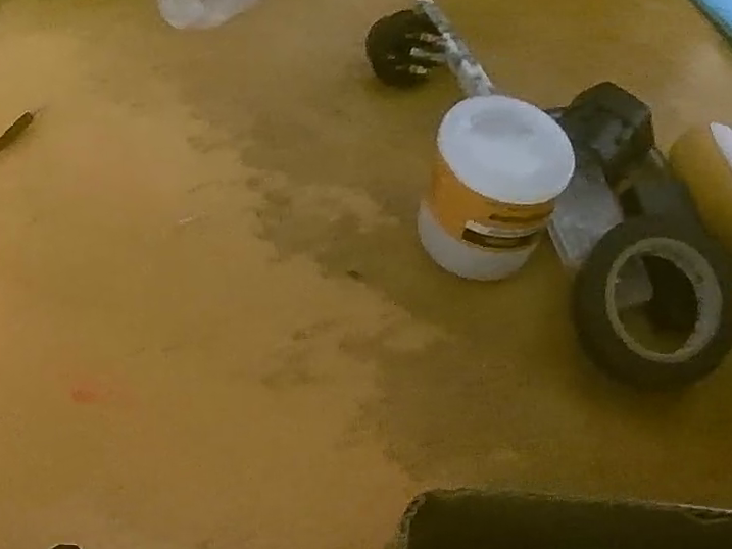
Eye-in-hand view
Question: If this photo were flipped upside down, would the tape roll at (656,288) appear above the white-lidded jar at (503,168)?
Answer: Yes

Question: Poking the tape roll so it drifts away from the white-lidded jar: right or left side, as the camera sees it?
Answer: Left

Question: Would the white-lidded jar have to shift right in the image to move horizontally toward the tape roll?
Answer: Yes

